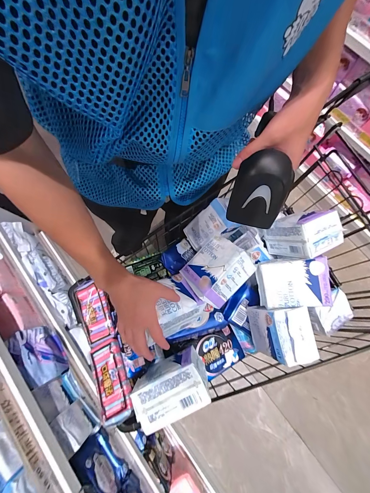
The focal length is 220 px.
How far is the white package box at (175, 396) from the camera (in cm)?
41.7
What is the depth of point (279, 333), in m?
0.41
